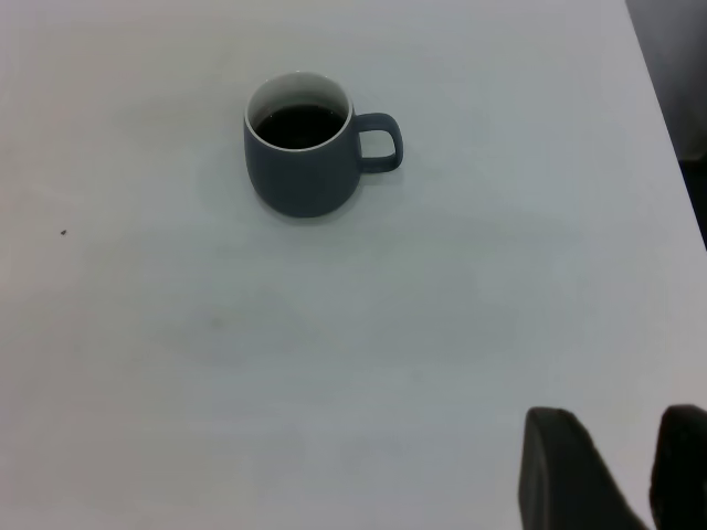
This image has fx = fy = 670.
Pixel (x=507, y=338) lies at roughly 51.0 centimeters from the camera.
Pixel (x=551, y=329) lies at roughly 51.3 centimeters from the camera.
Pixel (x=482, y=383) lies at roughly 49.2 centimeters from the camera.
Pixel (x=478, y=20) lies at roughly 68.0 centimeters from the camera.
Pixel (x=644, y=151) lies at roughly 59.8 centimeters from the camera.
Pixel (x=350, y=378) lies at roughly 49.5 centimeters from the camera.
